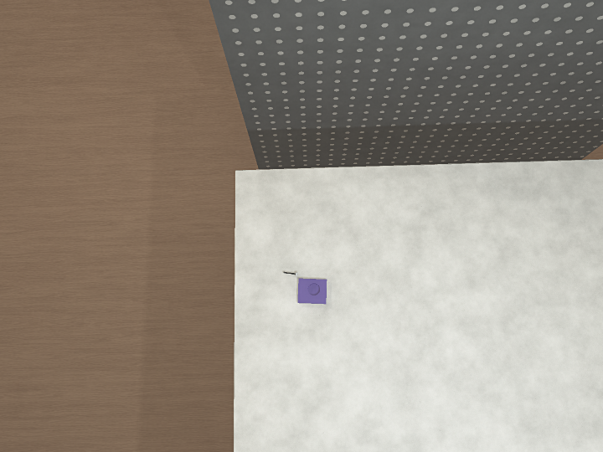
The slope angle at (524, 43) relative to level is 90 deg.
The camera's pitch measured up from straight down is 14 deg.
